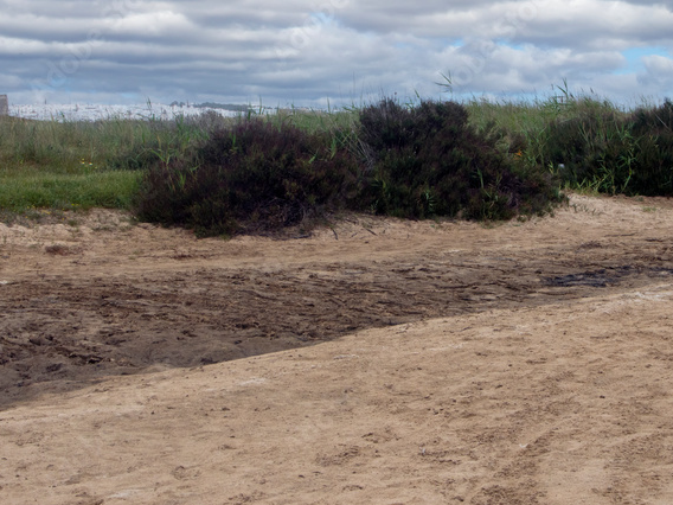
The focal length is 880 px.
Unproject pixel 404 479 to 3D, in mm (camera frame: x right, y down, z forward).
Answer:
(320, 1057, 4126)

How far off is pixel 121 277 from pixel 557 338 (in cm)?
477

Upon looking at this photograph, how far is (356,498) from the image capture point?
3938 mm

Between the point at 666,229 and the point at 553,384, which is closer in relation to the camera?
the point at 553,384

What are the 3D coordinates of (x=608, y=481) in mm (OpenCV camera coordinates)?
(1247, 1053, 3984)

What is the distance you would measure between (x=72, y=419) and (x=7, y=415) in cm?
43

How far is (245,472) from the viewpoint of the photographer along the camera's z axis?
4.28m

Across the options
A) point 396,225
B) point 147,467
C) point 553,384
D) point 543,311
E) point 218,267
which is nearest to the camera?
point 147,467

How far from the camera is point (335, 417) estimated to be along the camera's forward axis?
5013 millimetres

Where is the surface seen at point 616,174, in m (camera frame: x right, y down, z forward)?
(5.41, -1.50, 16.63)

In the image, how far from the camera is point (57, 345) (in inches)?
268

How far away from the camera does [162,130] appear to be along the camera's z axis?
16438 millimetres

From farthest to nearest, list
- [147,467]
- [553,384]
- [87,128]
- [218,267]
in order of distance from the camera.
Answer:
[87,128], [218,267], [553,384], [147,467]

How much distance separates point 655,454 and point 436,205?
31.0ft

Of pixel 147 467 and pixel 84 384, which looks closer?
pixel 147 467

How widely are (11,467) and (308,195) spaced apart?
8.67m

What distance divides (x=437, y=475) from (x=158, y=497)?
1271mm

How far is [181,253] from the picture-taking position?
10935 mm

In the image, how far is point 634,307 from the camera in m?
7.53

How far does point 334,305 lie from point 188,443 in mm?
3665

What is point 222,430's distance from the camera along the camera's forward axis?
4858 mm

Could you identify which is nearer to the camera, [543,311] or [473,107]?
[543,311]

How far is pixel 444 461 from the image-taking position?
4.31 m
